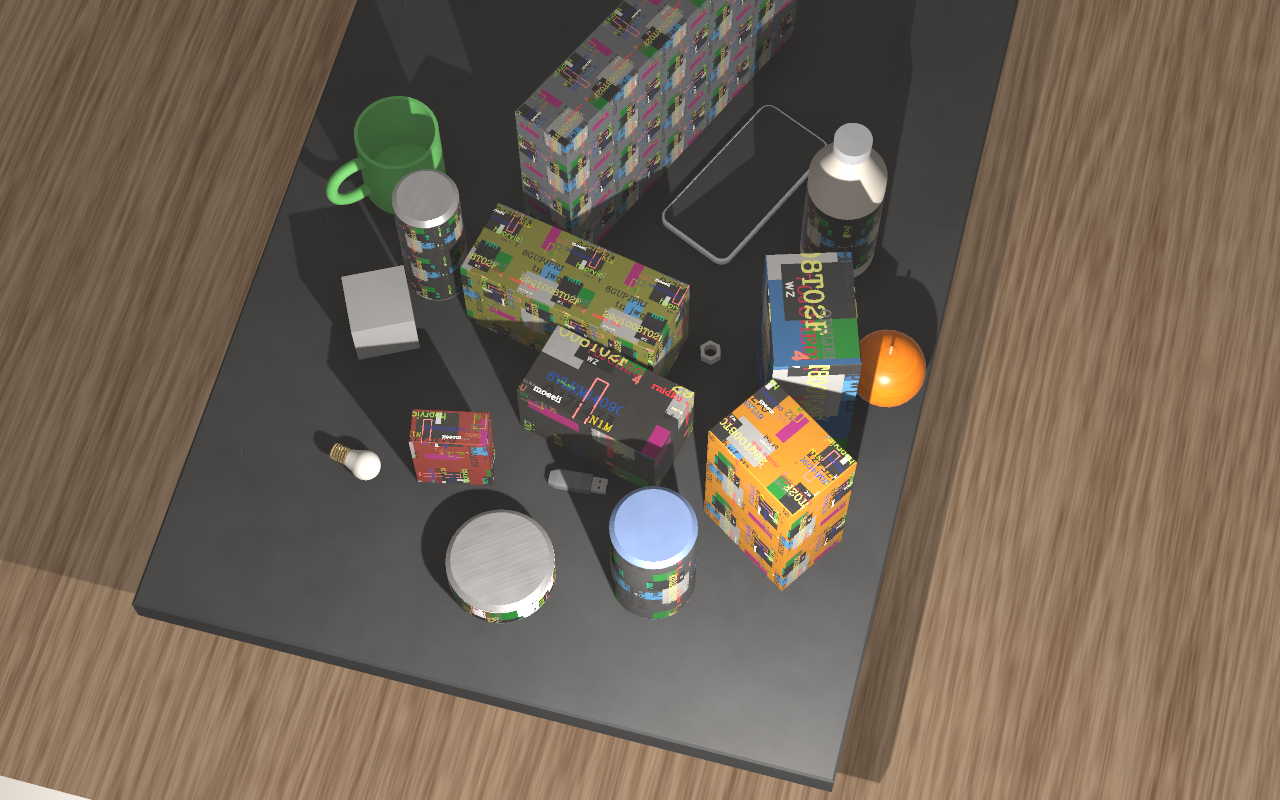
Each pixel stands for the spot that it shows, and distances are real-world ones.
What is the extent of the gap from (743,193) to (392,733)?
35.31 inches

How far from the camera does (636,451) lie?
71.79 inches

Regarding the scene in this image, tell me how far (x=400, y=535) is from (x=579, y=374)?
0.193 metres

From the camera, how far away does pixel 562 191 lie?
1857 millimetres

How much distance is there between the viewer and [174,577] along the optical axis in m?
1.857

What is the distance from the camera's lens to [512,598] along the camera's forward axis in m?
1.811

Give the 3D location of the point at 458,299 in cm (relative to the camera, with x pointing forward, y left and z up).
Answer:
(195.7, 15.1, 8.4)

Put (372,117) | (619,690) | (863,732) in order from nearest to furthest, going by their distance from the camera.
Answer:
(619,690) < (372,117) < (863,732)

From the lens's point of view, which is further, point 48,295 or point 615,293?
point 48,295

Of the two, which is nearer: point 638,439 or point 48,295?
point 638,439

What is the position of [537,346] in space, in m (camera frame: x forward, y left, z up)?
(1.929, 0.084, 0.044)

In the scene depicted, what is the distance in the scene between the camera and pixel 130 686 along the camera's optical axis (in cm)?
262.6

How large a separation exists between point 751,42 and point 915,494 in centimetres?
86.8

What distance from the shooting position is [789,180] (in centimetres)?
199.3

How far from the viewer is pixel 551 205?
189.5 centimetres

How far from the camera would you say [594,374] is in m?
1.848

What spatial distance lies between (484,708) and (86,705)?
0.443 meters

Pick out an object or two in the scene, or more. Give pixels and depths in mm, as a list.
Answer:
- box (811, 335): 1744 mm
